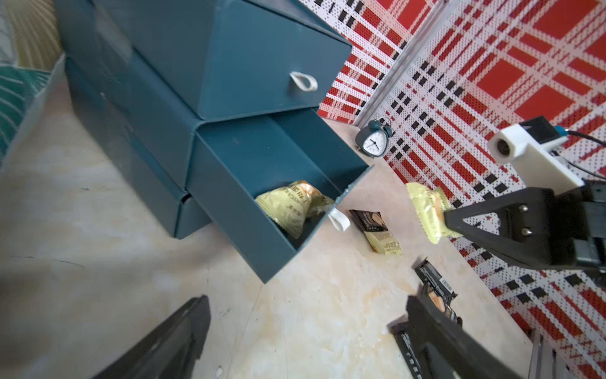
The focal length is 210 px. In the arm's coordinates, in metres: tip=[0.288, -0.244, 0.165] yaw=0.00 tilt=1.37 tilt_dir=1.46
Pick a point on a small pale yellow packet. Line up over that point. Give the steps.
Small pale yellow packet: at (430, 201)
Going straight down, the gripper lands: below the picture
Offset right in the picture ≈ 0.116 m
Offset up in the picture ≈ 0.101 m
Picture right, in the arm's axes = (cos(yaw), sin(yaw)) = (cos(0.00), sin(0.00)) = (1.000, 0.000)
Picture up, in the arm's axes = (-sin(yaw), cos(yaw)) = (0.000, 1.000)
Move = offset right * picture right + offset up * picture up = 0.116 * (1.000, 0.000) + 0.101 * (0.000, 1.000) = (0.116, 0.101) m
Target = tip + move = (0.288, -0.244) + (0.116, 0.101) = (0.404, -0.143) m
Distance to move = sqrt(0.116^2 + 0.101^2) = 0.154 m
Lined up before moving (within 0.02 m)? 0.154 >= 0.02, so no
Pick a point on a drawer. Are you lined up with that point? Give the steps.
Drawer: at (253, 154)
Going straight down, the gripper lands: below the picture
Offset right in the picture ≈ -0.037 m
Offset up in the picture ≈ 0.189 m
Picture right, in the arm's axes = (cos(yaw), sin(yaw)) = (cos(0.00), sin(0.00)) = (1.000, 0.000)
Picture up, in the arm's axes = (-sin(yaw), cos(yaw)) = (0.000, 1.000)
Move = offset right * picture right + offset up * picture up = -0.037 * (1.000, 0.000) + 0.189 * (0.000, 1.000) = (-0.037, 0.189) m
Target = tip + move = (0.288, -0.244) + (-0.037, 0.189) = (0.251, -0.055) m
Distance to move = sqrt((-0.037)^2 + 0.189^2) = 0.193 m
Lined up (within 0.02 m)? 0.193 >= 0.02, so no
